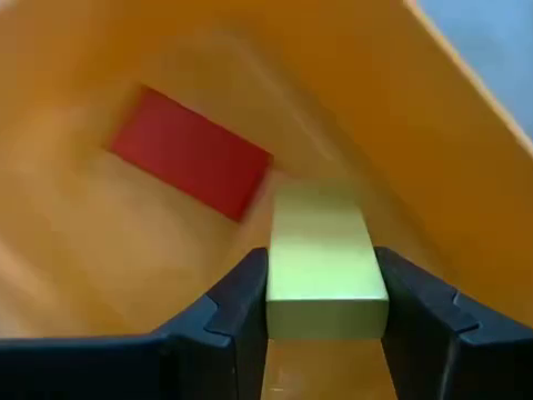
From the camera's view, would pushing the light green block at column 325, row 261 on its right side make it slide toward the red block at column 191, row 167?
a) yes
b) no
a
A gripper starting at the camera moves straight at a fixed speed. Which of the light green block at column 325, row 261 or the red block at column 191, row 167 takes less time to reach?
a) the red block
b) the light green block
b
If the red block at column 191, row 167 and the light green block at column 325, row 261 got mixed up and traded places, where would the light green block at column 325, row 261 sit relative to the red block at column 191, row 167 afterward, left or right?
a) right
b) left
b
